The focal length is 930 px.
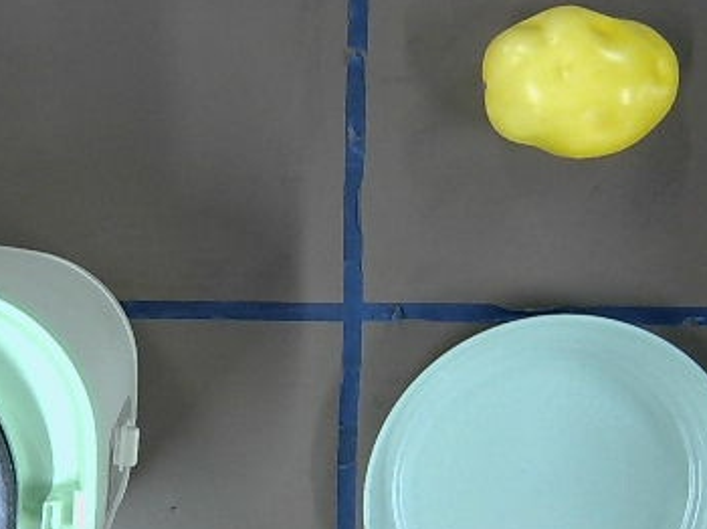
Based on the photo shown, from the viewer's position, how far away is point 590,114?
441 millimetres

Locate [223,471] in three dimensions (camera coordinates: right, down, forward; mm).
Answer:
(-70, 112, 500)

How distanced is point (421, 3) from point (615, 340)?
19.7 cm

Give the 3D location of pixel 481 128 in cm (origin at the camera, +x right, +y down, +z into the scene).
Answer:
(6.5, -7.0, 48.4)

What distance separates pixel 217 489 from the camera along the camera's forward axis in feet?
1.644

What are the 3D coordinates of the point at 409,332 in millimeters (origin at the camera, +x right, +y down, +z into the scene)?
(29, 36, 496)

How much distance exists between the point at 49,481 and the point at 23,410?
27 mm

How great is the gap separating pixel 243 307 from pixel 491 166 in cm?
14.8

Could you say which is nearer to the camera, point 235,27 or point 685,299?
point 235,27

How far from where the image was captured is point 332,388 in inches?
19.60

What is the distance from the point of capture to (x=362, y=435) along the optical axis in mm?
502

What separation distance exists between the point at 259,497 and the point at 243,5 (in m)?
0.260

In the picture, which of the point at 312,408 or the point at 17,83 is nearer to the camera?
the point at 17,83

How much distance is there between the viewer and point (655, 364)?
19.31 inches

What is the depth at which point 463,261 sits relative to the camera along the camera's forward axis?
493mm

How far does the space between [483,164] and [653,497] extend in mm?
200

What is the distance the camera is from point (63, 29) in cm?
46.3

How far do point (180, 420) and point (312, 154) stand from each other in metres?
0.158

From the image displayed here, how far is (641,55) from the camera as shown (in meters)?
0.441

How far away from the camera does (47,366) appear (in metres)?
0.317

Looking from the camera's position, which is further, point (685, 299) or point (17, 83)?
point (685, 299)
